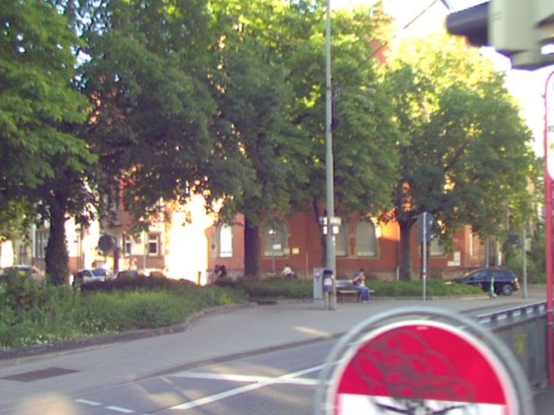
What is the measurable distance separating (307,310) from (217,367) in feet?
33.4

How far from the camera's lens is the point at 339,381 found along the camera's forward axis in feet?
33.2

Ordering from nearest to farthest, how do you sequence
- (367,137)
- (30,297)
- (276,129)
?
(30,297), (276,129), (367,137)

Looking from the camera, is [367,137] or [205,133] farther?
[367,137]

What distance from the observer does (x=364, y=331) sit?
17.5m

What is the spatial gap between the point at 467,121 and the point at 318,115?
40.0 ft

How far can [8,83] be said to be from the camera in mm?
14070

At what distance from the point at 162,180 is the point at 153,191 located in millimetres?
585

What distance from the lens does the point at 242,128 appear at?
25.4 m

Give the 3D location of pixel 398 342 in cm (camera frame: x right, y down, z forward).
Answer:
(219, 240, 1503)

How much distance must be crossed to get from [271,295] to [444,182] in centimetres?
1331

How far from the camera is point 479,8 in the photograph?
10.7 ft

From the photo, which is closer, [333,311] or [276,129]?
[333,311]

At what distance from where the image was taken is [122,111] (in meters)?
21.2

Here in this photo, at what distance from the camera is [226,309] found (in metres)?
20.9

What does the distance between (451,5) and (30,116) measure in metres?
12.7

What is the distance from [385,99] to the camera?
1263 inches

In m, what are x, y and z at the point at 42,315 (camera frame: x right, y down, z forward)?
(-4.41, 1.97, 14.91)

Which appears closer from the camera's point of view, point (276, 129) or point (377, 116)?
point (276, 129)

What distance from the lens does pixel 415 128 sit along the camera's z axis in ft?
125

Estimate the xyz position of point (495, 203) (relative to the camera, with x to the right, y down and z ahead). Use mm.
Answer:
(10022, -155, 39132)

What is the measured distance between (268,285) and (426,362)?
1828 centimetres

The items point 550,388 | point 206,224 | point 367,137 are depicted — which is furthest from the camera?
point 206,224
